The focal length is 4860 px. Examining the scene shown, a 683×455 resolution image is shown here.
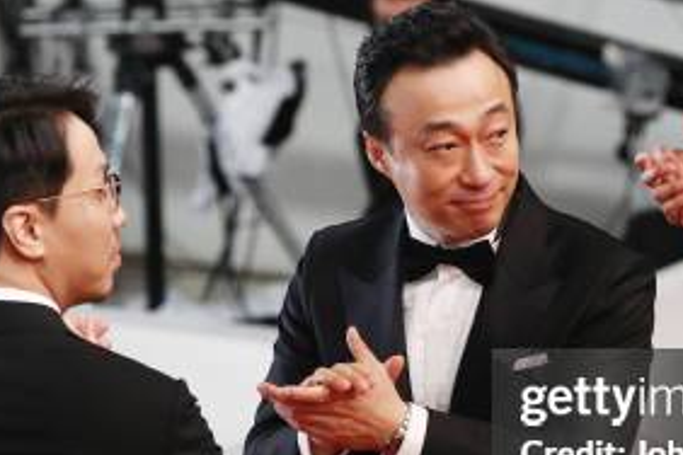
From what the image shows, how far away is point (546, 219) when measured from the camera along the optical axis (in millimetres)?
4457

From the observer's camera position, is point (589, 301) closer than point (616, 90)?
Yes

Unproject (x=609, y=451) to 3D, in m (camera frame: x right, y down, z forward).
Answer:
(0.24, 0.20, 4.35)

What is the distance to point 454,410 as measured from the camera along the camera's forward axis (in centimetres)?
439

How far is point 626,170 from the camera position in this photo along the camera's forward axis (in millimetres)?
12467

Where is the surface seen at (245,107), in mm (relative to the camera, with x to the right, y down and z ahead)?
(-218, -273, 11057)

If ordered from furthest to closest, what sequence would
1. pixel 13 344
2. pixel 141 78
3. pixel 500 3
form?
pixel 500 3 → pixel 141 78 → pixel 13 344

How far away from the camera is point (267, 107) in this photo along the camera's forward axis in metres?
11.1

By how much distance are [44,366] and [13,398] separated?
0.04 metres

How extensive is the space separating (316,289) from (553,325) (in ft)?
1.06

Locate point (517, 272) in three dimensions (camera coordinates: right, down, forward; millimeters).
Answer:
(158, 40, 4370)

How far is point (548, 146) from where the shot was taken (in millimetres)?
12664

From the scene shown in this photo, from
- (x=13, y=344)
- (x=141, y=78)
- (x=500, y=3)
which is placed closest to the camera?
(x=13, y=344)

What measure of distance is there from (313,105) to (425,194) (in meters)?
8.69

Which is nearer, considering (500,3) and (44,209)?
(44,209)

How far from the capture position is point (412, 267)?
14.6 ft

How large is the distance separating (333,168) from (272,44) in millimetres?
374

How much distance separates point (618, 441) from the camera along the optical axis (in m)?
4.37

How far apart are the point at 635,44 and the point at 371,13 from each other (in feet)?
7.88

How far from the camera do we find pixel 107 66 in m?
13.3

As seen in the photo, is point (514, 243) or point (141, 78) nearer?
point (514, 243)

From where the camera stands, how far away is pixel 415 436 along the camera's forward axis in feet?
13.8

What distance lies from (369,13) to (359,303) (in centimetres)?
554
